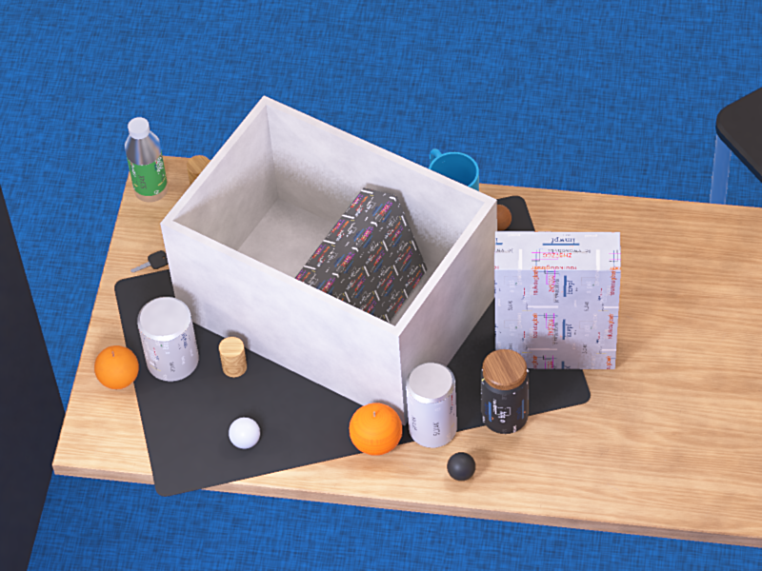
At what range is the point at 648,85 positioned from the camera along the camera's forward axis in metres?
4.740

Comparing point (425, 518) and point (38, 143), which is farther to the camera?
point (38, 143)

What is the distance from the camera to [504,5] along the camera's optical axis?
487.9 cm

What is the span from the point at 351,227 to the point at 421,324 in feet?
0.669

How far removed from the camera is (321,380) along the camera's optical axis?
11.099 feet

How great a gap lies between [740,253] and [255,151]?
2.349 feet

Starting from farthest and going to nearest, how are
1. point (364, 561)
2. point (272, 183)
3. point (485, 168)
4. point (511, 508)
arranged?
point (485, 168) → point (364, 561) → point (272, 183) → point (511, 508)

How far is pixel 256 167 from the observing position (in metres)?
3.473

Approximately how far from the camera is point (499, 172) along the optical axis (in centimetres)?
463.0

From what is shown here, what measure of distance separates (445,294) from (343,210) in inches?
12.14

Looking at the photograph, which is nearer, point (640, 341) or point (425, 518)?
point (640, 341)

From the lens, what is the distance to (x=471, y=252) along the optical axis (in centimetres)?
329.4

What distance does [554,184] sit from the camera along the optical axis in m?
4.608

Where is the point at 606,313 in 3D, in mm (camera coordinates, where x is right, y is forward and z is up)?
(306, 3275, -38)

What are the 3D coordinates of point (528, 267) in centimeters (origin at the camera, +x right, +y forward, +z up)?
(19.5, 320.2, 2.3)

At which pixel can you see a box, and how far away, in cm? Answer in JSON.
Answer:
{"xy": [368, 257], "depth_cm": 334.9}

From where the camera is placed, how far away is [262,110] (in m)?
3.409

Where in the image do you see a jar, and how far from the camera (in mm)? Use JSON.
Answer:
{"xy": [505, 391], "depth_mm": 3243}

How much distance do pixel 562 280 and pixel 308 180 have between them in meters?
0.474
